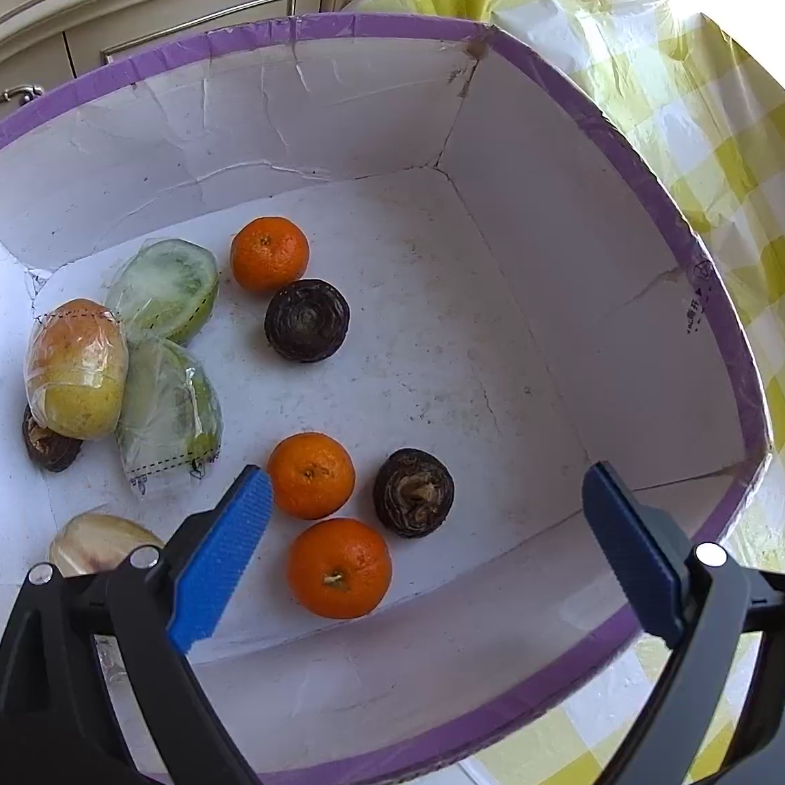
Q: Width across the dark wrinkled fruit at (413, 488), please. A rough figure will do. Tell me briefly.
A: Around 4 cm, I'd say.
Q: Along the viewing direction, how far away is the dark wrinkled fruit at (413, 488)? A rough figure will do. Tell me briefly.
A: Depth: 18 cm.
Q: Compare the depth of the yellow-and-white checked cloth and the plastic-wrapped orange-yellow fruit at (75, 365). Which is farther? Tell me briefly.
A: The farther one is the yellow-and-white checked cloth.
